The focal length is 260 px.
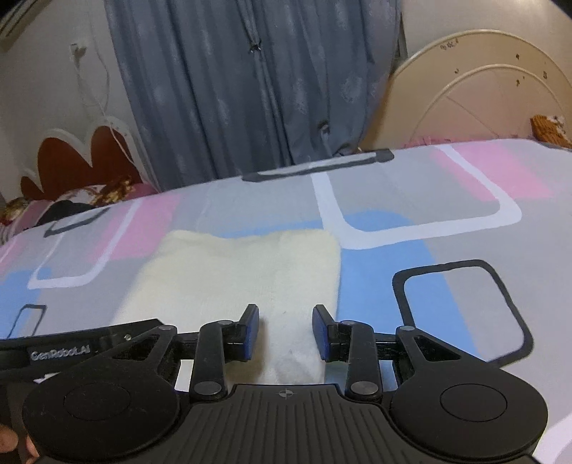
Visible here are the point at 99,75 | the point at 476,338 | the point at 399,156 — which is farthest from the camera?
the point at 99,75

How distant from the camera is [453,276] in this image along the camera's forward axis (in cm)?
19.6

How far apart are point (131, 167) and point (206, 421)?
1550mm

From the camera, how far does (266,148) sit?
1.21 metres

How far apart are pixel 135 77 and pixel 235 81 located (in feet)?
1.65

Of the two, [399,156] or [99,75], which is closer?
[399,156]

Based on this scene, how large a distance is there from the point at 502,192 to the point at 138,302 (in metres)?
0.41

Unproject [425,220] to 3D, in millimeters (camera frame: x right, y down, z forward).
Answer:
(151, -28, 255)

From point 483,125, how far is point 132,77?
1784 millimetres

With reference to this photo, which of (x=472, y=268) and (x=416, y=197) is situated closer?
(x=472, y=268)

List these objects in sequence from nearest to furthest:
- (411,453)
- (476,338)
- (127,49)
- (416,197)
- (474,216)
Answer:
(411,453)
(476,338)
(474,216)
(416,197)
(127,49)

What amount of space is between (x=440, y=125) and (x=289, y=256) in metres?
1.28

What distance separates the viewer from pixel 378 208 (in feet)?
0.95

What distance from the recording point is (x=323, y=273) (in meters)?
0.20

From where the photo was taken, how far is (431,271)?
207 mm

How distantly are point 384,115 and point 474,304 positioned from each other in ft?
3.74

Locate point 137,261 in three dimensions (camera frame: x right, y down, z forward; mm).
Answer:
(-191, 19, 308)

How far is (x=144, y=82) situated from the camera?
0.95 meters

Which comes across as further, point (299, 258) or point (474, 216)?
point (474, 216)

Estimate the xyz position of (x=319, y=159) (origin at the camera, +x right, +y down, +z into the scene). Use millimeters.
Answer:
(153, -389, 1129)

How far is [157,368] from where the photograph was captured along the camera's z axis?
0.206 feet

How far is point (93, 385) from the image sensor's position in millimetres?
47

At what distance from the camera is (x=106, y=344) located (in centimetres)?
11.6
